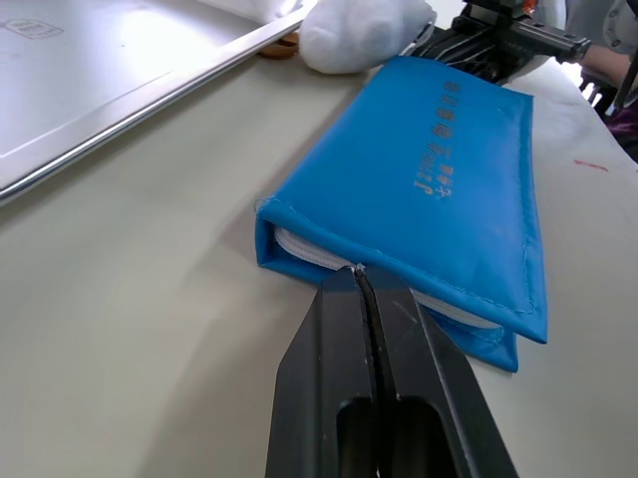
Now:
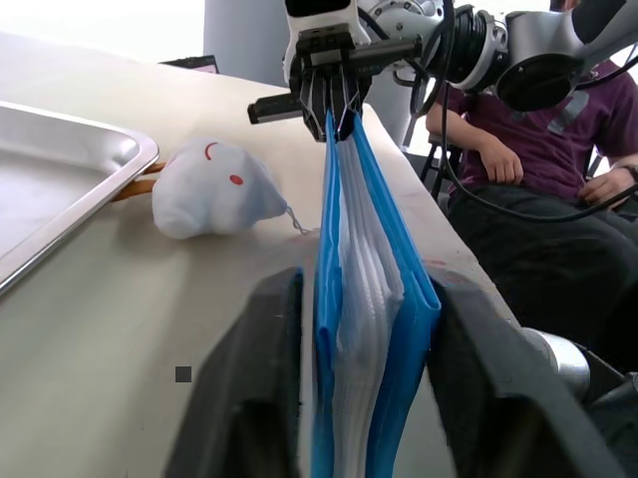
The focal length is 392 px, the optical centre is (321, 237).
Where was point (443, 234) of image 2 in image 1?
[605, 144]
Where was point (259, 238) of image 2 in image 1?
hidden
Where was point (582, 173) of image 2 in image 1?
out of view
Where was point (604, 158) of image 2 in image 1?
out of view
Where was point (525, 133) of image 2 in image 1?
out of view
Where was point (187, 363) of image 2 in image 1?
hidden
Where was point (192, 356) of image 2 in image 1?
hidden
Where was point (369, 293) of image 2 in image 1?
moved
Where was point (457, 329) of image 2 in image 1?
on the gripper
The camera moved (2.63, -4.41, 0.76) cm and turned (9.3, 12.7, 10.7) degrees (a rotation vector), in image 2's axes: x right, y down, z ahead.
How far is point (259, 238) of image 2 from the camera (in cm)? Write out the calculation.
In image 1: hidden, so can't triangulate
Depth ≈ 24.1 cm
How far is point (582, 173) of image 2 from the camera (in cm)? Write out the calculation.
In image 1: out of view, so can't triangulate
Depth ≈ 109.0 cm
